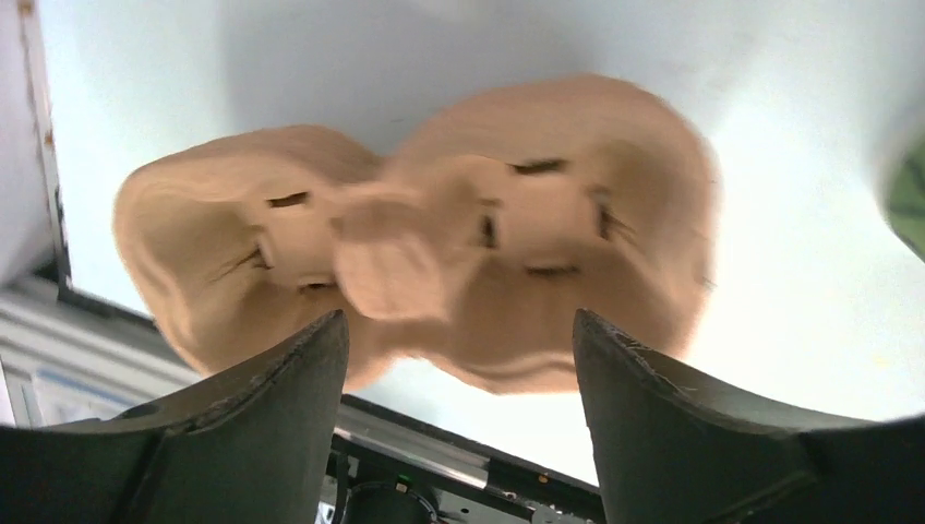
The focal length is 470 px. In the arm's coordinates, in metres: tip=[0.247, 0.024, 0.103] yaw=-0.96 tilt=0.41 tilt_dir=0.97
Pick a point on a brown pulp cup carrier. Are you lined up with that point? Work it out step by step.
Brown pulp cup carrier: at (531, 215)
Going straight down, the gripper lands at: (478, 253)
Gap right in the picture ≈ 0.021 m
Gap up in the picture ≈ 0.014 m
Picture right, in the arm's axes = (cos(yaw), sin(yaw)) = (cos(-0.96), sin(-0.96)) = (0.574, -0.819)
Picture up, in the arm's axes = (-sin(yaw), cos(yaw)) = (0.819, 0.574)
Move = gap right * picture right + gap up * picture up = 0.021 * (0.574, -0.819) + 0.014 * (0.819, 0.574) = (0.024, -0.009) m
Target = tip + move = (0.247, 0.024) + (0.024, -0.009) = (0.271, 0.015) m
Distance to move = sqrt(0.024^2 + (-0.009)^2) = 0.026 m
Lined up (within 0.02 m)? 0.026 >= 0.02, so no
